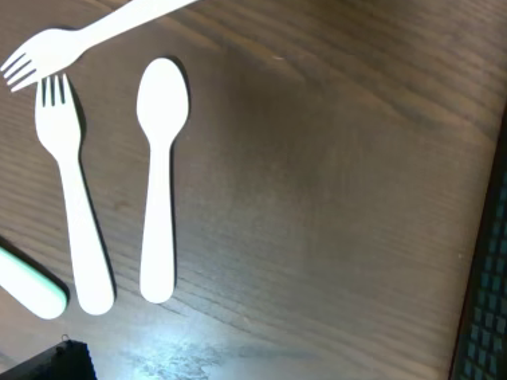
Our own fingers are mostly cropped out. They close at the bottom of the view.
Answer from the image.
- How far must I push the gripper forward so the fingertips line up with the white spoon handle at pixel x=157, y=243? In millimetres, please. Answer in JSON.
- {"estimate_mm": 187}
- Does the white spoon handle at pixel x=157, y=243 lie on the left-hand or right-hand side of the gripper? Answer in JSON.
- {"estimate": "left"}
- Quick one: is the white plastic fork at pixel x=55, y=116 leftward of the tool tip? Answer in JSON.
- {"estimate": true}
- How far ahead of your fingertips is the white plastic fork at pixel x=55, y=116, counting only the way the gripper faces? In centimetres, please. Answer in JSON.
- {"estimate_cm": 21.4}
